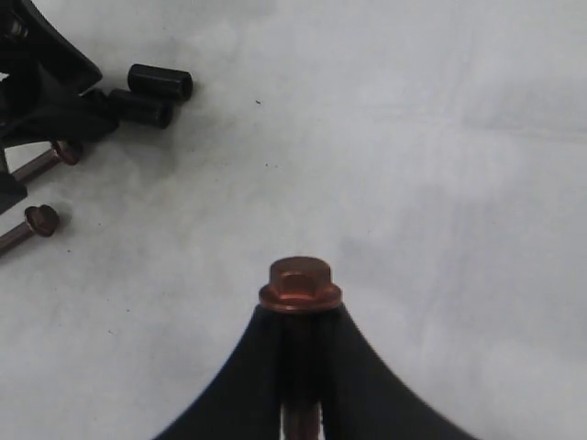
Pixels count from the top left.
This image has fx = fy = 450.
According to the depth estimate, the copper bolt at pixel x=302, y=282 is 101 millimeters from the camera.
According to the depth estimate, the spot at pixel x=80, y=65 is 231 millimeters from the camera.
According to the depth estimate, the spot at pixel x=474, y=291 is 236 millimeters from the camera.
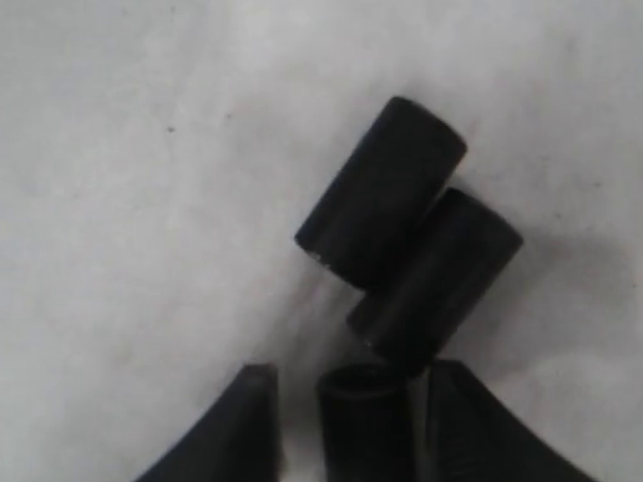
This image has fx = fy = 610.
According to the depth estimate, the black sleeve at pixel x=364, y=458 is 110 millimeters from the camera.
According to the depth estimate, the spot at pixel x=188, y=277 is 127 millimeters from the camera.
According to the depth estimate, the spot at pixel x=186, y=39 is 121 millimeters from the camera.
